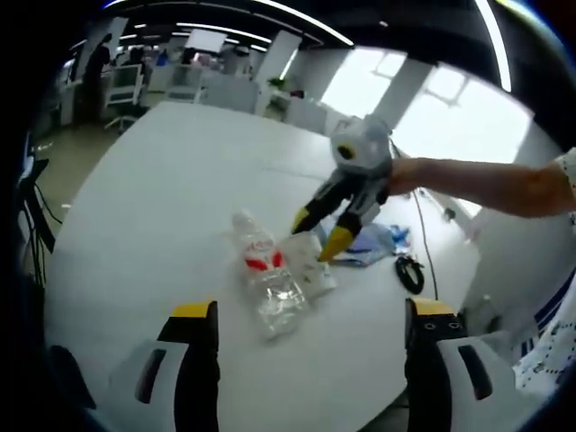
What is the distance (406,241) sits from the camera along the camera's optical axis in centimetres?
54.3

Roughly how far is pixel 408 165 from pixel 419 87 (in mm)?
3096

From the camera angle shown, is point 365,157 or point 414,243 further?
point 414,243

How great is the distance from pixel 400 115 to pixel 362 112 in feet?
2.737

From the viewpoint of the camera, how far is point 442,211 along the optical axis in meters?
1.395

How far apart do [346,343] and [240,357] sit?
14.8 centimetres

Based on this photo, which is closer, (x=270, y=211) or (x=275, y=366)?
(x=275, y=366)

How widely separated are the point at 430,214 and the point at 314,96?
420.1cm

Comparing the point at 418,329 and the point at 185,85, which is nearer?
the point at 418,329

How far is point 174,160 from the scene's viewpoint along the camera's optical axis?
1.127 feet

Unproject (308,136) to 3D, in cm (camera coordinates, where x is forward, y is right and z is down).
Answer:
(97.3, 1.2, -46.5)

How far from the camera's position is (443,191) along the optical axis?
0.262m

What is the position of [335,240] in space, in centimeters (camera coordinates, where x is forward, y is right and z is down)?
(22.8, 3.5, 2.3)

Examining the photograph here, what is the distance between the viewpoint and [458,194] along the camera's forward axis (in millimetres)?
252

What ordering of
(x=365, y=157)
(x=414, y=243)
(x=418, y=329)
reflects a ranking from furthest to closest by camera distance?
(x=414, y=243)
(x=365, y=157)
(x=418, y=329)

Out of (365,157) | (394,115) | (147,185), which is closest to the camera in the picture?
(365,157)

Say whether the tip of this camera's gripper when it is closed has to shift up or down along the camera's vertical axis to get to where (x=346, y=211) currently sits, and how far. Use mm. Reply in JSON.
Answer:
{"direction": "up", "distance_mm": 64}

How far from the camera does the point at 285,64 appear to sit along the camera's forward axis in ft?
12.713

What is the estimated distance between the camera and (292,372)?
171 mm

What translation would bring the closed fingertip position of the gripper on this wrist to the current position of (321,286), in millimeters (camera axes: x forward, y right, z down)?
(100, 22, 29)

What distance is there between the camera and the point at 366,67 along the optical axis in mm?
2795

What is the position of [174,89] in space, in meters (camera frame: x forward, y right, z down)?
(1.482, -1.615, -1.611)

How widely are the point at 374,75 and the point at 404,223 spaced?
356.5 cm

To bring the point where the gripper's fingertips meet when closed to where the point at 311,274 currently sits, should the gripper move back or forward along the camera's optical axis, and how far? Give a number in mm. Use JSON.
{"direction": "forward", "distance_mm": 105}

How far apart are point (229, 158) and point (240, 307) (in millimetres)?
378

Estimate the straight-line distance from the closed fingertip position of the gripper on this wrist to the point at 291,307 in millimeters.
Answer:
93

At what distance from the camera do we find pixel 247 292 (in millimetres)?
228
